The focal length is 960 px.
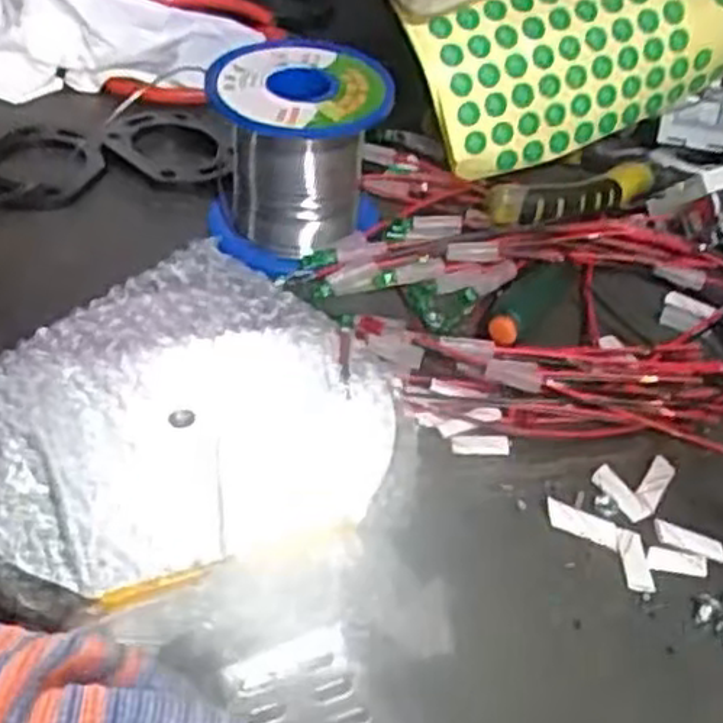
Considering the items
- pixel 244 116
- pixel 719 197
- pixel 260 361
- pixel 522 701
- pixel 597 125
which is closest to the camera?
pixel 522 701

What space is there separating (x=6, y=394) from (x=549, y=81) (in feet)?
0.817

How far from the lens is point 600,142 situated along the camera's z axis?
42.3cm

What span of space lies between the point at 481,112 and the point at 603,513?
7.18 inches

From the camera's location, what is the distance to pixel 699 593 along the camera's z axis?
26.8cm

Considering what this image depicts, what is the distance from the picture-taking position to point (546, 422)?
1.022 ft

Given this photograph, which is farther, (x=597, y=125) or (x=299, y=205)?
(x=597, y=125)

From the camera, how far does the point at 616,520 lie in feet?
0.935

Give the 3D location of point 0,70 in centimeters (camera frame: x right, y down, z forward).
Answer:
(-16.4, -13.3, 44.2)

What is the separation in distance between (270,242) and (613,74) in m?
0.164

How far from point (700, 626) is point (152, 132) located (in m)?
0.304

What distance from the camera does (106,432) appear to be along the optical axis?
26.5cm

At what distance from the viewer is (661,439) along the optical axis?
12.22 inches

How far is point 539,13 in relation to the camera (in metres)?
0.395

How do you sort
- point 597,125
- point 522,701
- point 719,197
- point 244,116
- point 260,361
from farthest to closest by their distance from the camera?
point 597,125
point 719,197
point 244,116
point 260,361
point 522,701

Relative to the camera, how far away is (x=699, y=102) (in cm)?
42.8

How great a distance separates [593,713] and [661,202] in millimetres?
213

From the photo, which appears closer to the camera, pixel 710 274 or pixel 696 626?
pixel 696 626

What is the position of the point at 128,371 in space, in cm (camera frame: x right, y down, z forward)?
(-6.7, 0.3, 28.0)

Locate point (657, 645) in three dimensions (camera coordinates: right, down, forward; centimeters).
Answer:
(7.9, 7.6, 25.7)

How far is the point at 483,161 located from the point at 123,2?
0.600ft

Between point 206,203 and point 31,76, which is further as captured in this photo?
point 31,76

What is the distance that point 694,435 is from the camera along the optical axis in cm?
31.2
